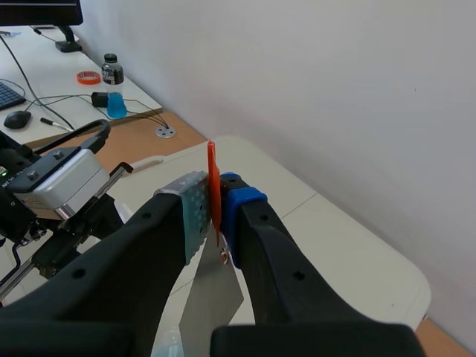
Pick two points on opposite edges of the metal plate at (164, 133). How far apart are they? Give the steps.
Physical size ≈ 7.5 cm
Edges: (156, 130), (175, 133)
Apparent size = √((175 − 156)² + (133 − 130)²) = 19 px
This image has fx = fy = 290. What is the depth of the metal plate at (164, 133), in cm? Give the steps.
Distance from the camera = focal length × physical size / apparent size = 290 × 7.5 / 19 = 114.5 cm
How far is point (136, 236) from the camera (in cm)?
7.8
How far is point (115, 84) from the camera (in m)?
1.018
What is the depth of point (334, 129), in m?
0.680
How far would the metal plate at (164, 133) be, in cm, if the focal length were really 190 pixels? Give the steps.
Distance from the camera = focal length × physical size / apparent size = 190 × 7.5 / 19 = 75.0 cm
